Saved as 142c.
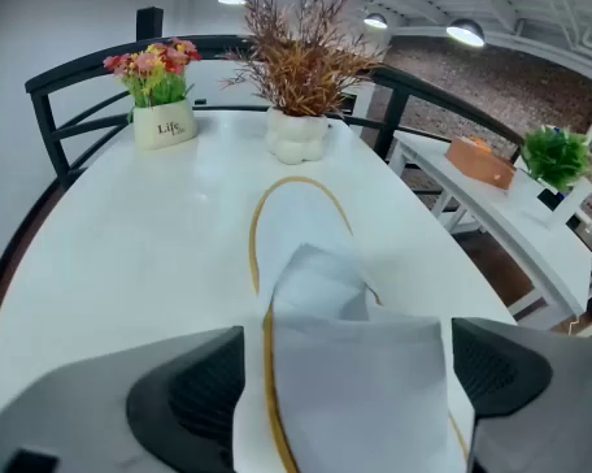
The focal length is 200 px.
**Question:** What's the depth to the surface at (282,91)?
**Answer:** 27.0 cm

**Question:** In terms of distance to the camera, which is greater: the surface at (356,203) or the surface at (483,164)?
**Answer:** the surface at (483,164)

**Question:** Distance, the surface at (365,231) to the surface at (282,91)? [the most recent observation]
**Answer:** 25.3 cm

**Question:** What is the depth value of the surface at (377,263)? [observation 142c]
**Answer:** 21.0 cm

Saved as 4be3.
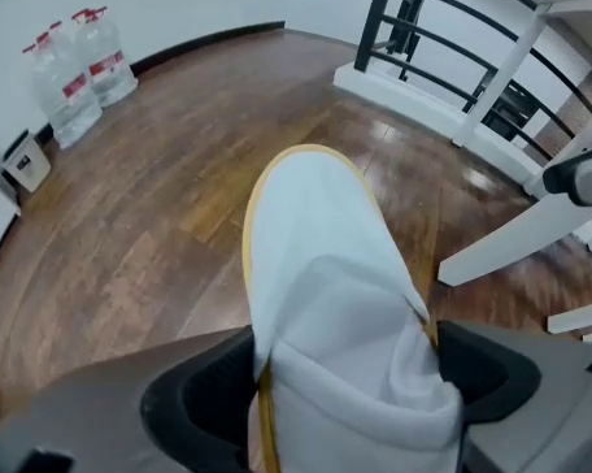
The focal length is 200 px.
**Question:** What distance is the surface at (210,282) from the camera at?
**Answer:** 41.7 cm

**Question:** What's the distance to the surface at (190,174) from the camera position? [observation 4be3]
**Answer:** 56.7 cm

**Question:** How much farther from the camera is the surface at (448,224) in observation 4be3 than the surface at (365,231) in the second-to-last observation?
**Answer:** 25.4 cm

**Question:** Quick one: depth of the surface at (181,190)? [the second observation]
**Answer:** 53.8 cm

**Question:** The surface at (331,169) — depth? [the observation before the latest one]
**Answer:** 36.1 cm

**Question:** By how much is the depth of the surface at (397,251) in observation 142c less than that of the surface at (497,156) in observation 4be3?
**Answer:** 44.2 cm

